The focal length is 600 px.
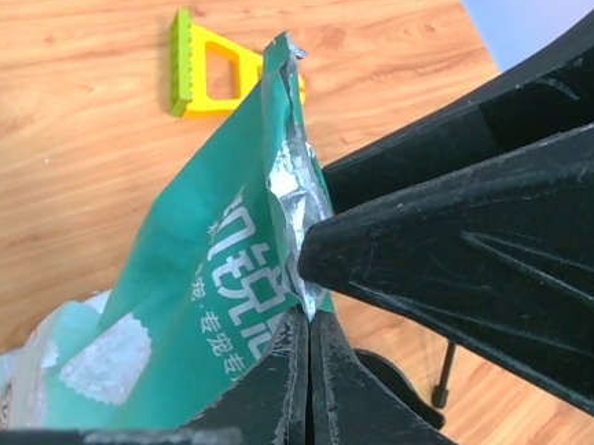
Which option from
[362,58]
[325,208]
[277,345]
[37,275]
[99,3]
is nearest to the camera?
[277,345]

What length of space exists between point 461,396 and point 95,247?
0.38 meters

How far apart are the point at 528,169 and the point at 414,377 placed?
1.592ft

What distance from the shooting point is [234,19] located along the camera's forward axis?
2.043ft

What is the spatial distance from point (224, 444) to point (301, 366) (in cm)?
7.2

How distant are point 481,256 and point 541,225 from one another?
0.01 m

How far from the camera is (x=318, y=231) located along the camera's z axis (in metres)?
0.13

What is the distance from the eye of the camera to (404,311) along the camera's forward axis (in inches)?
5.23

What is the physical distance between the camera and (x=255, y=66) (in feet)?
1.95

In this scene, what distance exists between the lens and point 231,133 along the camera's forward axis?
0.538ft

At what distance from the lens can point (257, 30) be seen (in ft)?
2.07

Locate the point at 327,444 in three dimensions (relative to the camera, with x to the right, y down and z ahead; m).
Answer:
(0.004, 0.027, 0.070)

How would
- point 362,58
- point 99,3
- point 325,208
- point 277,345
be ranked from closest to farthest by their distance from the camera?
point 277,345, point 325,208, point 99,3, point 362,58

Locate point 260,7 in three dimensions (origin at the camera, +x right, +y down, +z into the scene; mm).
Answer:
(-38, -228, 644)

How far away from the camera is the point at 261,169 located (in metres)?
0.15

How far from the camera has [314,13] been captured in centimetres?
68.1

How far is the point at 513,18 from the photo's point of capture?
2.724ft

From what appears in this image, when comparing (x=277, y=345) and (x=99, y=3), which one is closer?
(x=277, y=345)

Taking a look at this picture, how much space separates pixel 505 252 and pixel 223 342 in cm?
8.2

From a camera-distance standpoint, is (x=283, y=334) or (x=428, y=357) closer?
(x=283, y=334)

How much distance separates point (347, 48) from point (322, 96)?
8.3 centimetres

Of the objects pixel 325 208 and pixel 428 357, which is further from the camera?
pixel 428 357

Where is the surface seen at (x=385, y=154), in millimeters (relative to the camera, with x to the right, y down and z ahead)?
(23, -17, 151)
